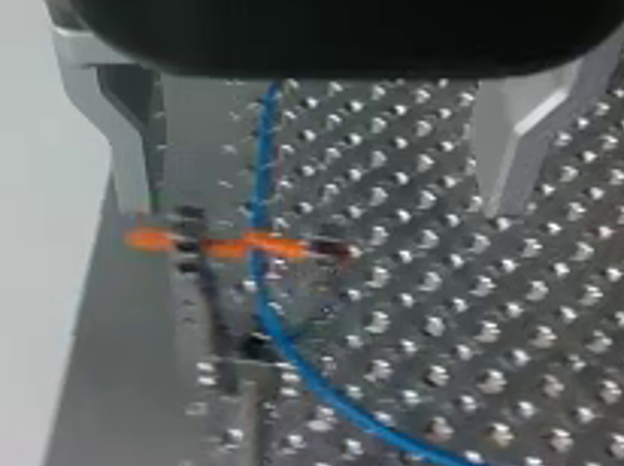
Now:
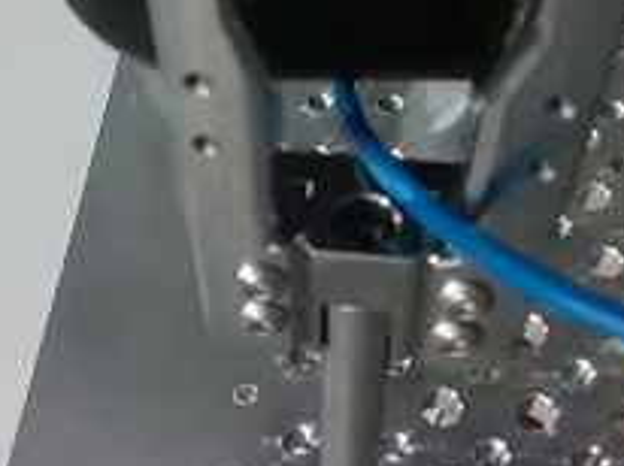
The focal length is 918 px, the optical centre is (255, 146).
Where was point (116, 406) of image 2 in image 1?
[111, 414]
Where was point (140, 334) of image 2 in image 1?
[126, 367]
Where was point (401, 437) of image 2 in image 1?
[290, 437]
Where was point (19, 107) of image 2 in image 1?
[41, 199]
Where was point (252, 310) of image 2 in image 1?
[203, 380]
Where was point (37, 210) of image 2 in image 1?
[56, 277]
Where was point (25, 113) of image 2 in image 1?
[45, 204]
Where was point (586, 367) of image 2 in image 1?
[409, 396]
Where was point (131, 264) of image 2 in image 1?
[121, 319]
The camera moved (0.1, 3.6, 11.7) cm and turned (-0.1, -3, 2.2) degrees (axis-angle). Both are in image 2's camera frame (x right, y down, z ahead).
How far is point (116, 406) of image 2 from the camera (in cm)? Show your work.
Same point in image 1: (111, 414)
Lens distortion: small
Without the rotation = (111, 414) rotated by (0.1, 3, -2.2) degrees = (170, 415)
Disparity in x = 170 - 116 = 54 px
Pixels from centre = 170 - 255 = -85 px
Depth = (focal length * move right - pixels from centre * move ahead) / disparity = (918 * 0.1 - (-85) * 11.7) / 54 = (91.8 - (-994.5)) / 54 = 1086.3 / 54 = 20.1 cm
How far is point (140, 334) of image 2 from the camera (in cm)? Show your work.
Same point in image 1: (126, 367)
Lens distortion: small
Without the rotation = (126, 367) rotated by (0.1, 3, -2.2) degrees = (183, 368)
Disparity in x = 183 - 140 = 43 px
Pixels from centre = 183 - 255 = -72 px
Depth = (focal length * move right - pixels from centre * move ahead) / disparity = (918 * 0.1 - (-72) * 11.7) / 43 = (91.8 - (-842.4)) / 43 = 934.2 / 43 = 21.7 cm
